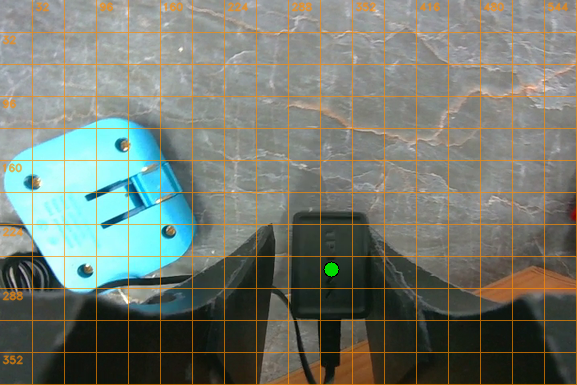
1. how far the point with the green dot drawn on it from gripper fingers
3.0 cm
